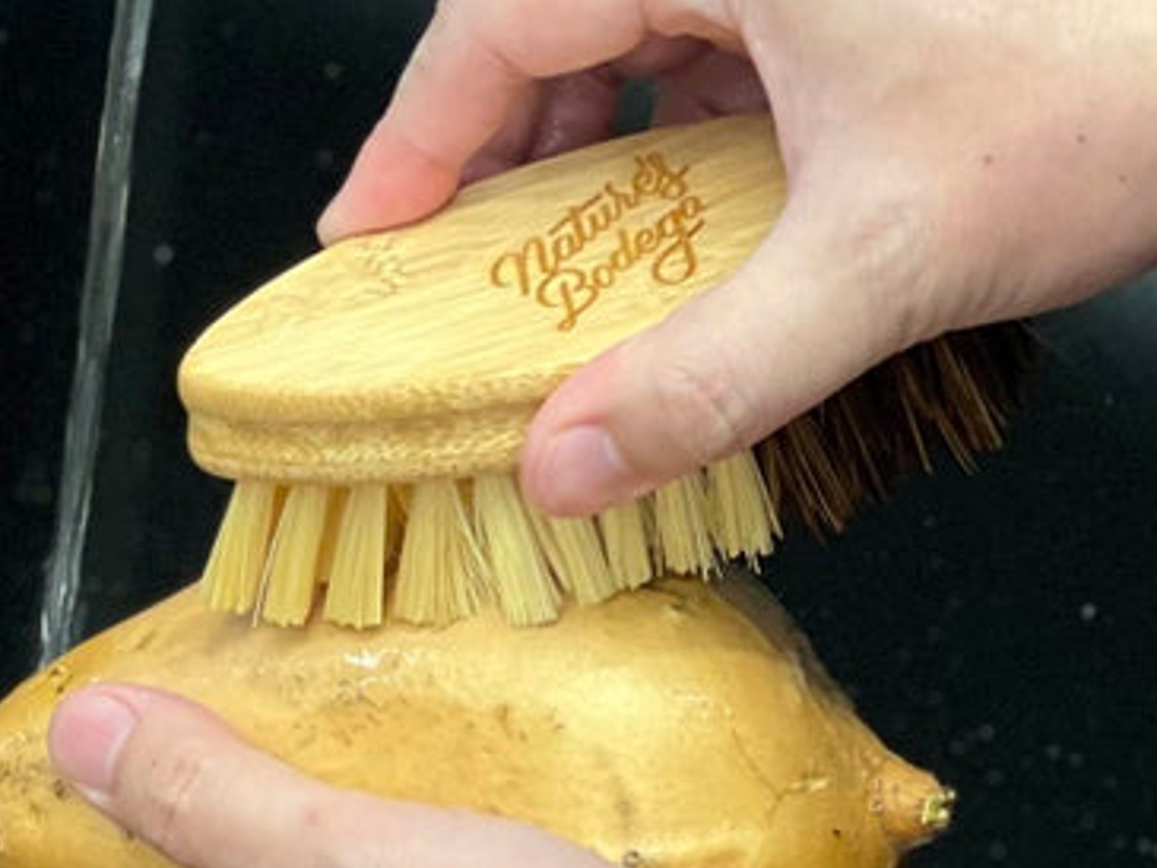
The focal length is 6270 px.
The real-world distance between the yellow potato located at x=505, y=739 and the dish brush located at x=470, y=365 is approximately 0.06 metres.
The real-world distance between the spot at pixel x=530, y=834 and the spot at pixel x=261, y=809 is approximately 0.04 metres.
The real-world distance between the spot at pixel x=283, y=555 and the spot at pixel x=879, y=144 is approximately 0.11 metres.
